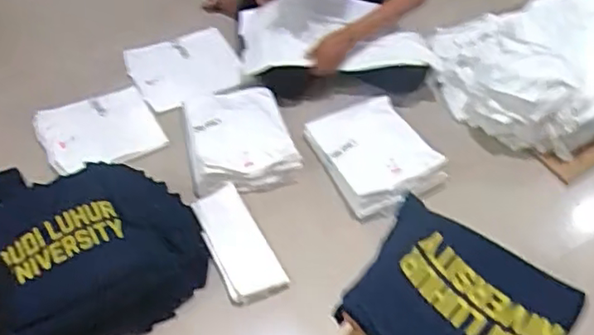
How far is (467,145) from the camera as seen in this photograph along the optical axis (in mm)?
1880

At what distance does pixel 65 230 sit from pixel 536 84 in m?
1.274

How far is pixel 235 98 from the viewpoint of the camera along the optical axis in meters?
1.867

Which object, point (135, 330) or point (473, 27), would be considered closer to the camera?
point (135, 330)

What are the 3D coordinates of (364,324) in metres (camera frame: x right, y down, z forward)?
(0.112, 0.261, 1.022)

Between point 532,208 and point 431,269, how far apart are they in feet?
2.775

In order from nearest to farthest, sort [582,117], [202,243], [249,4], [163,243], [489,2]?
[163,243] < [202,243] < [582,117] < [249,4] < [489,2]

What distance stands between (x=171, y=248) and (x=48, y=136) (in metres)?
0.562

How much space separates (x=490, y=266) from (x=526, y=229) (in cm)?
75.6

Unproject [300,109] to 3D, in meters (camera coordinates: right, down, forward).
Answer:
(0.009, -0.182, 1.919)

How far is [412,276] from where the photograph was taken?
1044 mm

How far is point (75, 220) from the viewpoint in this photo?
1.387m

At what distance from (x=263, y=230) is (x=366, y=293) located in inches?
24.79

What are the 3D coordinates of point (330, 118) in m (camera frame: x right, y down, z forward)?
(0.100, -0.146, 1.839)

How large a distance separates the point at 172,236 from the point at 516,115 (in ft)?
3.295

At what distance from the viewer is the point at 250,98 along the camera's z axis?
185.5 cm

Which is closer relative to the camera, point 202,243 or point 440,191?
point 202,243

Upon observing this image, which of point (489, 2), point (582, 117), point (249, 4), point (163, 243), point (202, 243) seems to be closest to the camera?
point (163, 243)

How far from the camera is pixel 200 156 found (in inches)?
66.67

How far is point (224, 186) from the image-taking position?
1.674 meters

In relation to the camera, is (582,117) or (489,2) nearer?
(582,117)

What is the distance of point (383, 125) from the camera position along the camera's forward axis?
1.788 m

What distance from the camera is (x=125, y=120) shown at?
70.88 inches
